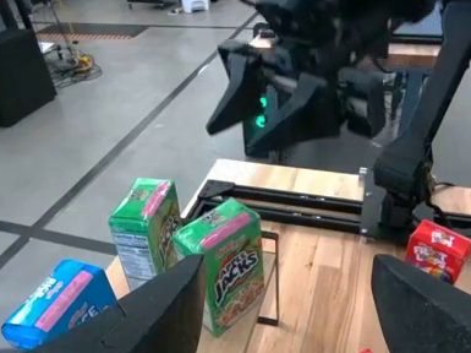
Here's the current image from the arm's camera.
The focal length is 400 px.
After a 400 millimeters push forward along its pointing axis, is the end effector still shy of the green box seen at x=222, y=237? no
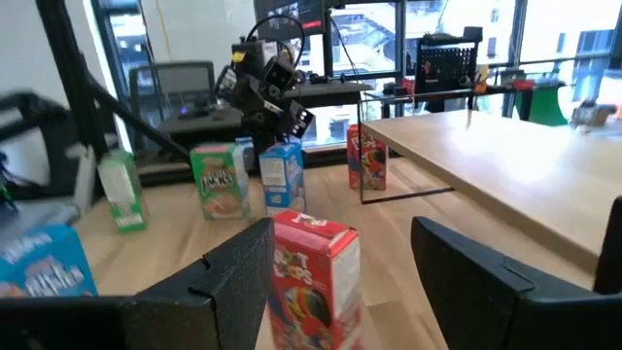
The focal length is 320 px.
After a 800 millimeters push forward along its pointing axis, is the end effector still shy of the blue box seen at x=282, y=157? no
